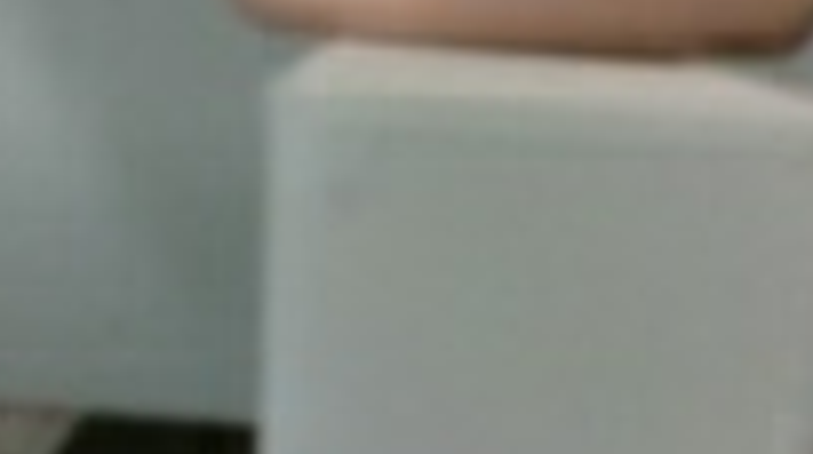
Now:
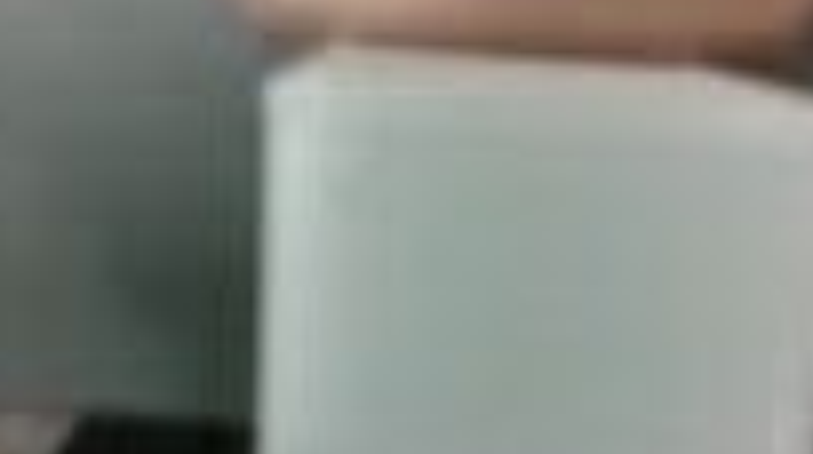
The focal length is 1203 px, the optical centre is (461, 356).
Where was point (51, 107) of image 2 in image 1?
out of view
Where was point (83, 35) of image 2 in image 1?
out of view
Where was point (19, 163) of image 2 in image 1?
out of view
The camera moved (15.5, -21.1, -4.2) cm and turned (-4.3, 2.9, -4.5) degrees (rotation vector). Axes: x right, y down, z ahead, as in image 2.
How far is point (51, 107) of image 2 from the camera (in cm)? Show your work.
Match in image 1: out of view, so can't triangulate
Depth: about 9.6 cm
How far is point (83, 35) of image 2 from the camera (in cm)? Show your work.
Match in image 1: out of view, so can't triangulate
Depth: about 9.5 cm
